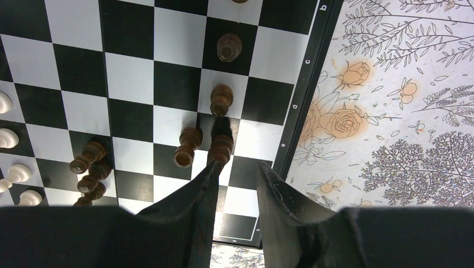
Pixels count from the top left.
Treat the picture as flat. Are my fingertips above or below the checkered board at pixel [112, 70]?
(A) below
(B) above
(A)

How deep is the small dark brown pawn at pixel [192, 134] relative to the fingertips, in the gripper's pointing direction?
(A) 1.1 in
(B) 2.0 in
(A)

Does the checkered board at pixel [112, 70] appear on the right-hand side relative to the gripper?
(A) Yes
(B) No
(B)

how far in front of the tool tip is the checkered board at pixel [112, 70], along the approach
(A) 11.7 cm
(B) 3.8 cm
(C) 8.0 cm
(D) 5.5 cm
(D)

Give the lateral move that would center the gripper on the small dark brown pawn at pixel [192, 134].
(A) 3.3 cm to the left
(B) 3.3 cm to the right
(A)

